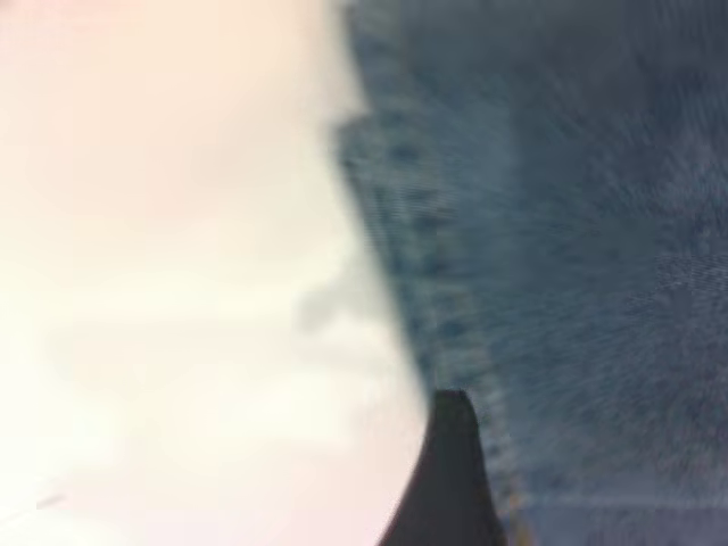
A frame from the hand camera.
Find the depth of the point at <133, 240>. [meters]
about 0.234m
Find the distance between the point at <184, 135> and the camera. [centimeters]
about 22.4cm
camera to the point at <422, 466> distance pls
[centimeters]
about 9.9cm
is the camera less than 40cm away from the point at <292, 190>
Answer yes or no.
yes
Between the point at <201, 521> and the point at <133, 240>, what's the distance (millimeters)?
about 99mm
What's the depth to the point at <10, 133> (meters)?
about 0.239m
